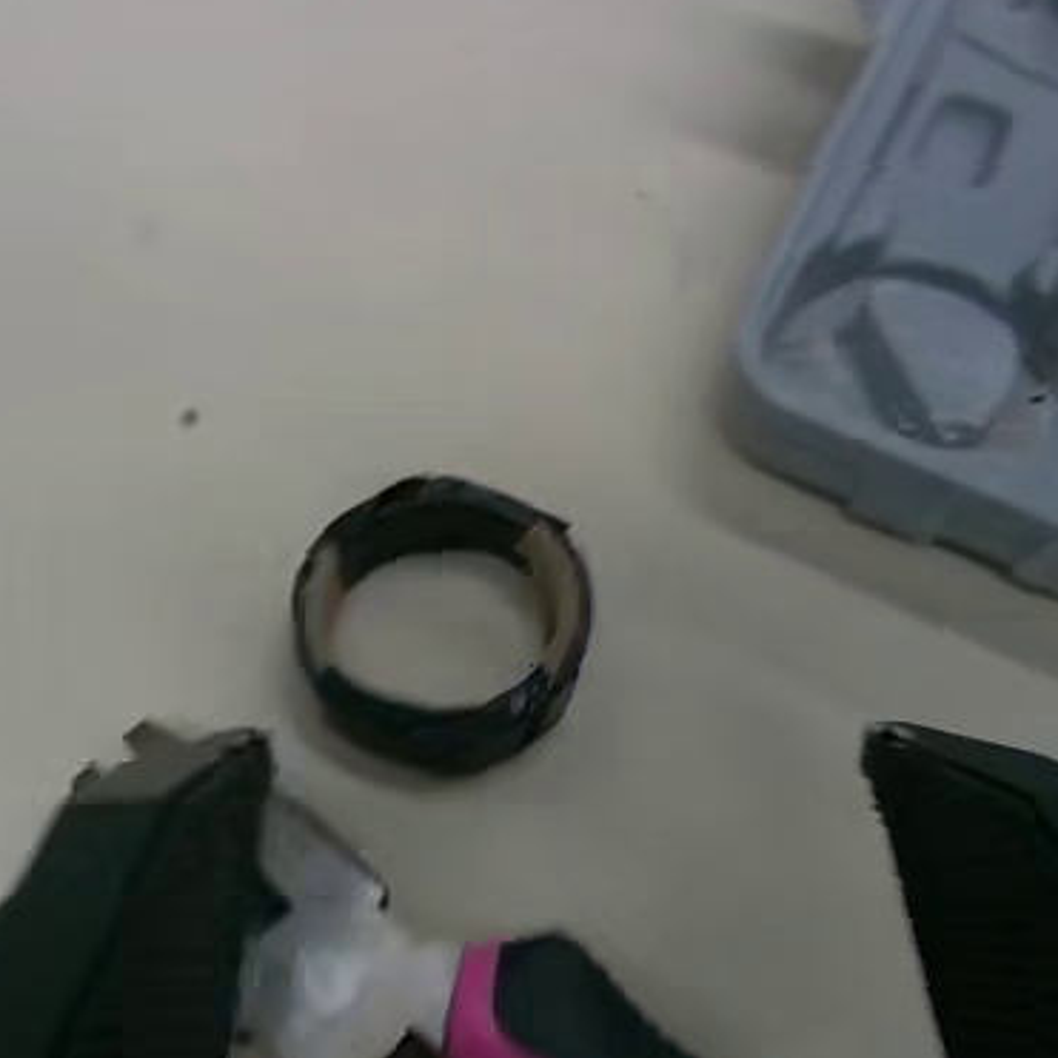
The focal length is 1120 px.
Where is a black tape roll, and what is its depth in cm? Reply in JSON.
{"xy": [420, 511], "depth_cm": 16.4}
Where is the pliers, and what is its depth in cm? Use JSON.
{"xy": [529, 1025], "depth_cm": 12.5}
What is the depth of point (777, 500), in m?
0.17
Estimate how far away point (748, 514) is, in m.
0.17
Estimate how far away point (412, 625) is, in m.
0.17
